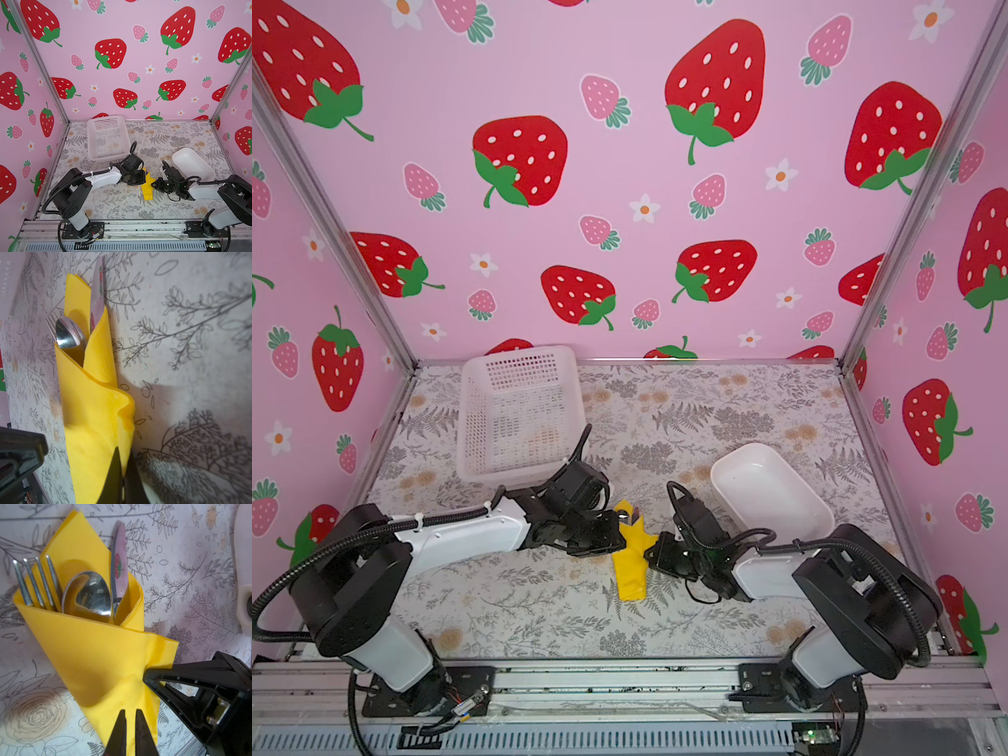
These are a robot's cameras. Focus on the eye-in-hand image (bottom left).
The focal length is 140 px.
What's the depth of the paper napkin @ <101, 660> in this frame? 10.4 cm
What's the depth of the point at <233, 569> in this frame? 20.2 cm
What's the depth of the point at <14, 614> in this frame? 8.4 cm
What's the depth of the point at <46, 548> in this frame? 8.5 cm
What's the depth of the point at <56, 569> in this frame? 8.8 cm
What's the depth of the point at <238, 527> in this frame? 17.4 cm
